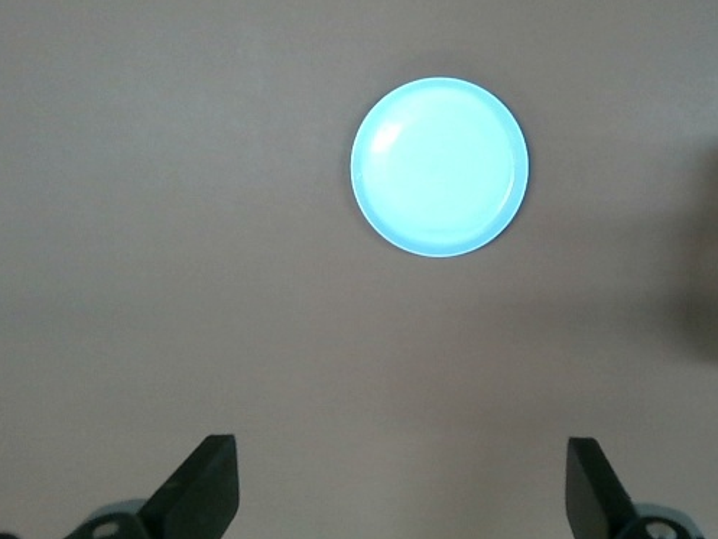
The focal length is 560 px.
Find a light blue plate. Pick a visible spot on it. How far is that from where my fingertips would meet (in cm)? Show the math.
Where the fingertips would meet: pixel (401, 469), depth ≈ 16.4 cm
Light blue plate: pixel (439, 156), depth ≈ 59.3 cm
Forward = object depth - fingertip depth = 59.3 - 16.4 = 42.9 cm
Right of the fingertips ≈ 1.4 cm
Down from the fingertips ≈ -16.9 cm
Distance = sqrt(forward^2 + right^2 + down^2) = sqrt(42.9^2 + 1.4^2 + (-16.9)^2) = 46.1 cm
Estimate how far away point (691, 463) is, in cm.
65.2
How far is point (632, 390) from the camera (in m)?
0.64
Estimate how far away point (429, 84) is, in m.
0.58
